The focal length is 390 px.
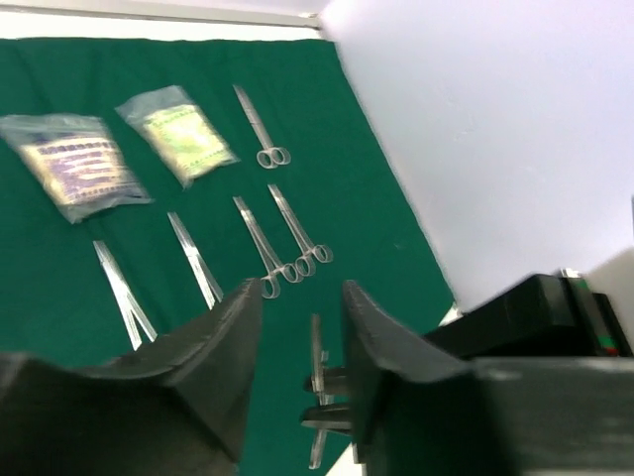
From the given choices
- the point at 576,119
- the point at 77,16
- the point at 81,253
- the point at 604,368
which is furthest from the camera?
the point at 576,119

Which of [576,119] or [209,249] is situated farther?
[576,119]

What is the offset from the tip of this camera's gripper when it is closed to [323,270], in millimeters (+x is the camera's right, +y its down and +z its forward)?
(18, 24, 429)

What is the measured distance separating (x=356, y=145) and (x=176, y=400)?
2.324 ft

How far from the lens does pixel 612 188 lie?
24.31 inches

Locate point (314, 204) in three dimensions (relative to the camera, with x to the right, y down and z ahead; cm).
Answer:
(-0.1, -5.9, 60.7)

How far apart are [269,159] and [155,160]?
172mm

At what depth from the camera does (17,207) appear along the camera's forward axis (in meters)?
0.353

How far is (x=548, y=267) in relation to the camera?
71.9 centimetres

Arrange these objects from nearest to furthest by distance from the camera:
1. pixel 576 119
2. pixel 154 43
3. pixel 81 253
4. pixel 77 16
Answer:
pixel 81 253
pixel 77 16
pixel 154 43
pixel 576 119

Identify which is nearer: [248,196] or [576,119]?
[248,196]

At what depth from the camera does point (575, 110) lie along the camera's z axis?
0.611 metres

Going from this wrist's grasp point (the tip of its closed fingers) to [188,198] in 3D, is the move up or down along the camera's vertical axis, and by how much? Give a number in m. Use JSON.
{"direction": "up", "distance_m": 0.070}

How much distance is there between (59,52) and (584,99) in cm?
72.0

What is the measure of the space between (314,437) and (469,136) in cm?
57.8

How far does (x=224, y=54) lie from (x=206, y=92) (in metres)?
0.089

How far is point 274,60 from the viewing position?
653mm

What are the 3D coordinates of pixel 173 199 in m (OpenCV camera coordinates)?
(-0.166, -0.050, 0.456)

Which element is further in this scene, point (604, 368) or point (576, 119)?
point (576, 119)

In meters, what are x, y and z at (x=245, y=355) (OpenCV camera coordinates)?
(-0.021, 0.034, 0.116)

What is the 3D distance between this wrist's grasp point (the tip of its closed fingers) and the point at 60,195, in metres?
0.304

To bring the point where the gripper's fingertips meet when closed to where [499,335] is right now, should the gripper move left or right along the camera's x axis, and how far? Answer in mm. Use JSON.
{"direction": "right", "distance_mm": 77}

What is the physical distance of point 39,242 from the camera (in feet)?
1.168

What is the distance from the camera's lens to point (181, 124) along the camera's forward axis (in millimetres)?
476

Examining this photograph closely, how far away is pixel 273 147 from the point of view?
0.588 m

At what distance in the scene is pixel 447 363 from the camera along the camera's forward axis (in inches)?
2.81

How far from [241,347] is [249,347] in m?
0.013
